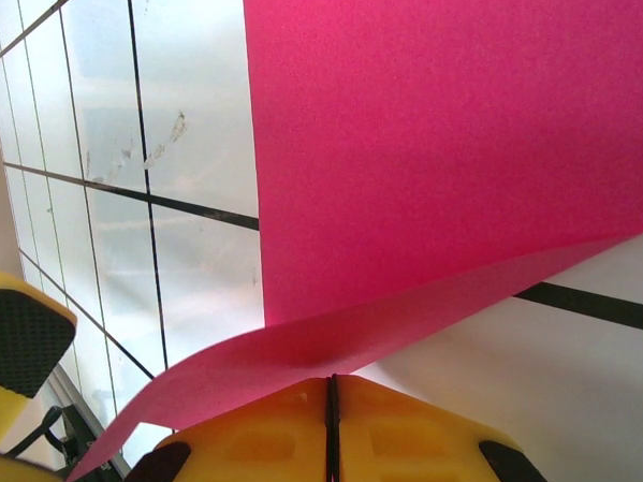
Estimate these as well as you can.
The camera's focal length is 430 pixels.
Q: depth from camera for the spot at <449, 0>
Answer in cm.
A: 7.6 centimeters
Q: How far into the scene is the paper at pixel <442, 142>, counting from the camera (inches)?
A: 3.2 inches
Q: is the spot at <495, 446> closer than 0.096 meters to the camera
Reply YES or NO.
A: YES
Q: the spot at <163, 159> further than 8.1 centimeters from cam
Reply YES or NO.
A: YES
